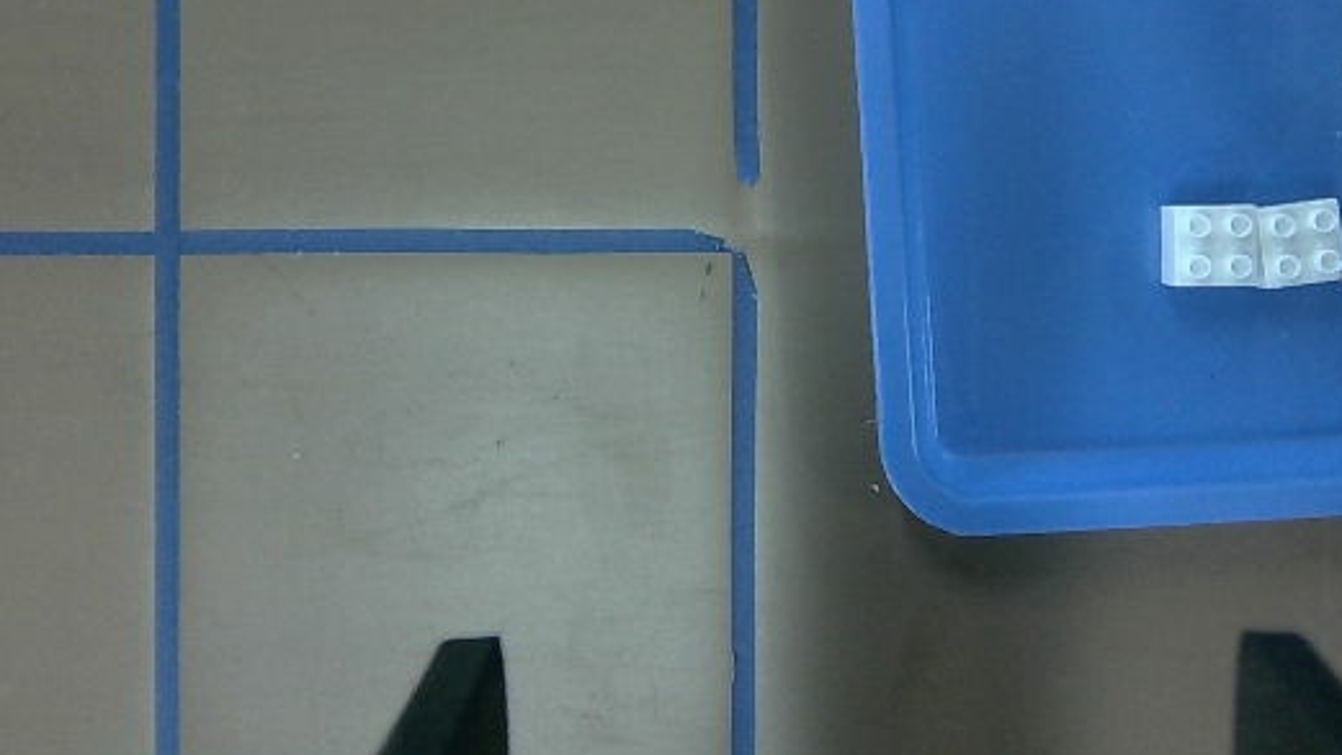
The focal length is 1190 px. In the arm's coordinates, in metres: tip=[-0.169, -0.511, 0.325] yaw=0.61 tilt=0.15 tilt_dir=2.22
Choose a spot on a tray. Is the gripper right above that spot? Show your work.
Tray: pixel (882, 240)
Spot straight below the gripper: (827, 388)
Gap right in the picture ≈ 0.021 m
Gap up in the picture ≈ 0.060 m
Picture right, in the arm's axes = (cos(yaw), sin(yaw)) = (cos(0.61), sin(0.61)) = (0.820, 0.573)
Picture up, in the arm's axes = (-sin(yaw), cos(yaw)) = (-0.573, 0.820)
Move = gap right × picture right + gap up × picture up = 0.021 × (0.820, 0.573) + 0.060 × (-0.573, 0.820) = (-0.017, 0.061) m
New position = tip + move = (-0.169, -0.511) + (-0.017, 0.061) = (-0.186, -0.450) m
Distance to move = √((-0.017)² + 0.061²) = 0.063 m
Lined up (within 0.02 m)? 0.063 ≥ 0.02, so no
